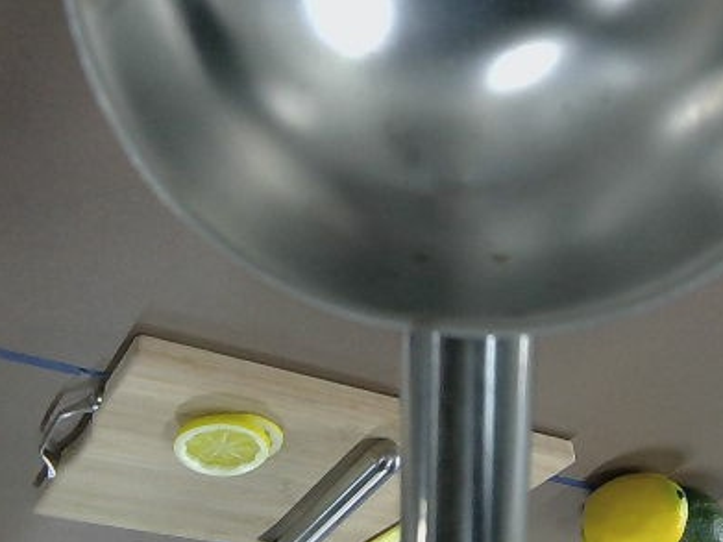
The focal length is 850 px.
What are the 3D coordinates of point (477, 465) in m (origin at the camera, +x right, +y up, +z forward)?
(0.015, -0.025, 0.112)

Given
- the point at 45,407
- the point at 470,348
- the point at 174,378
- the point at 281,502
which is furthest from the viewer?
the point at 281,502

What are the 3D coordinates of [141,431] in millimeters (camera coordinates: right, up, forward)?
(-142, -103, 566)

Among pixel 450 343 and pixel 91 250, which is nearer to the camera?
pixel 450 343

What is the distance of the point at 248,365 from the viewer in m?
0.53

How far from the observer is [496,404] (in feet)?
0.37

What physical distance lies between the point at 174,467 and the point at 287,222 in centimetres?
52.8

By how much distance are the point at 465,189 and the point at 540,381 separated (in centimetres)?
47.6

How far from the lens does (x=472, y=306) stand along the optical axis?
4.37 inches

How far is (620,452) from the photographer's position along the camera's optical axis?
0.66 metres

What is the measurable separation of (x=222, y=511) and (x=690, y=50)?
61.5 cm

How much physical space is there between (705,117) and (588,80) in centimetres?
1.7

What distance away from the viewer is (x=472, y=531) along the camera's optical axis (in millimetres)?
112

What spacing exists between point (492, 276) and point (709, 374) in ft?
1.68

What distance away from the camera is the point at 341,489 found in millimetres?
613

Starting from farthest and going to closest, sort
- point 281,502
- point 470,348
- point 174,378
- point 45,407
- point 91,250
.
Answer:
point 281,502 → point 45,407 → point 174,378 → point 91,250 → point 470,348

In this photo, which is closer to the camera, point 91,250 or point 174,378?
point 91,250

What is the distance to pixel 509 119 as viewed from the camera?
0.385ft

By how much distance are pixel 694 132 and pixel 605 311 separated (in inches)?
1.13

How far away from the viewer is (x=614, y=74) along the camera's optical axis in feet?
0.39

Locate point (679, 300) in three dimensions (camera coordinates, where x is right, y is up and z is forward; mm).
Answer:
(188, -17, 505)

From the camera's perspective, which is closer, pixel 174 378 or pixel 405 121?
pixel 405 121

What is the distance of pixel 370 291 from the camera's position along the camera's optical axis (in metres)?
0.11
